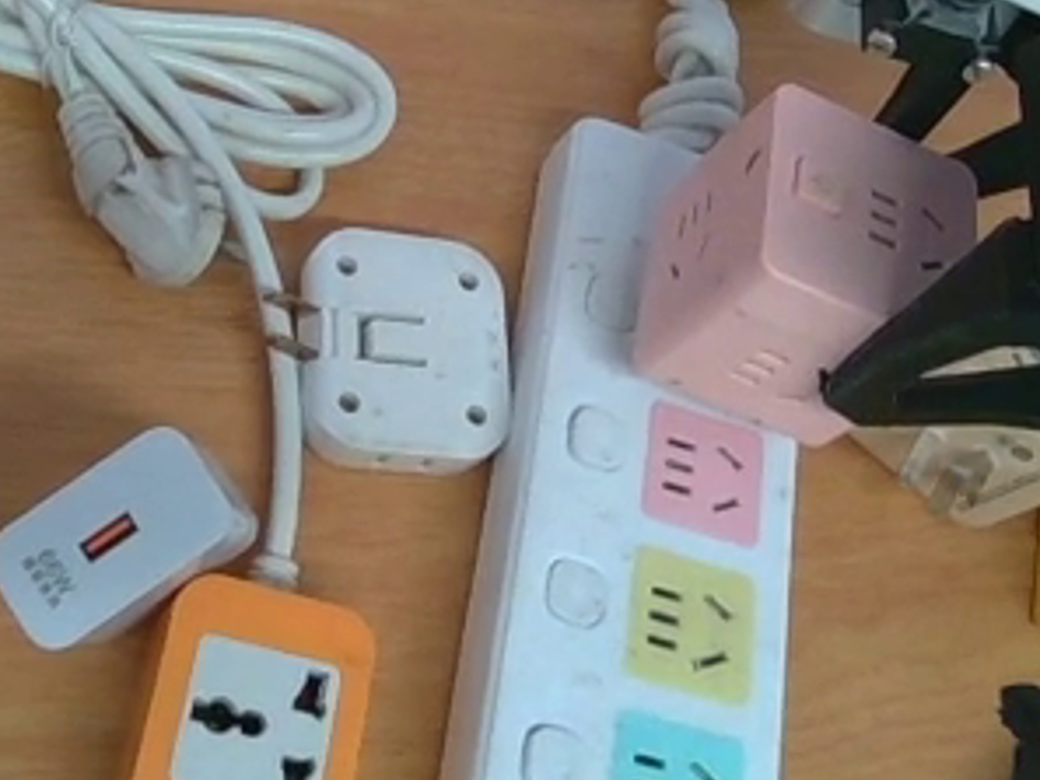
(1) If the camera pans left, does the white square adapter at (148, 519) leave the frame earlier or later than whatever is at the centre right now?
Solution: later
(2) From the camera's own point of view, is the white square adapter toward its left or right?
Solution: left
